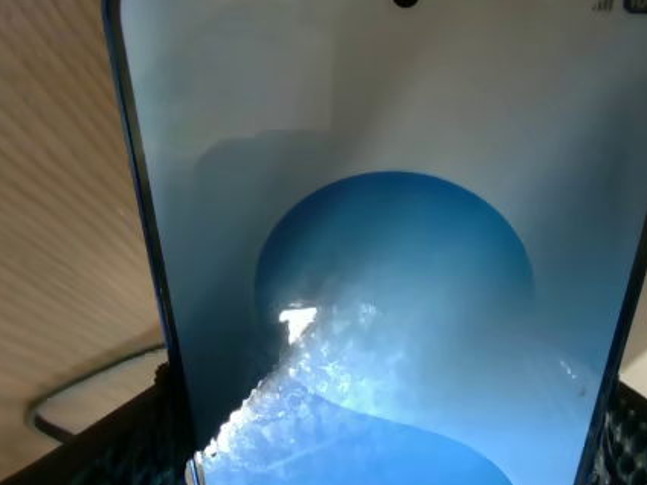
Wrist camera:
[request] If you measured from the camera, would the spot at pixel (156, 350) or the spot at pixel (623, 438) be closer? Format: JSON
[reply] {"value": "spot at pixel (623, 438)"}
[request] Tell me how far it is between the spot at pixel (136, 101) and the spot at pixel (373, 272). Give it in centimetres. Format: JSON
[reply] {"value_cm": 4.2}
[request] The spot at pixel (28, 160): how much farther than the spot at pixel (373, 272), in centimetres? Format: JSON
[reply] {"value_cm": 5.4}
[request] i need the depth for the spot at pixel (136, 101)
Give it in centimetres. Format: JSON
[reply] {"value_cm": 7.3}
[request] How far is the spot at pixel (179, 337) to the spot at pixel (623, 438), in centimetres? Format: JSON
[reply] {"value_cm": 7.8}
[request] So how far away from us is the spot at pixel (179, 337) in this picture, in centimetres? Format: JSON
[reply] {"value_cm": 8.8}
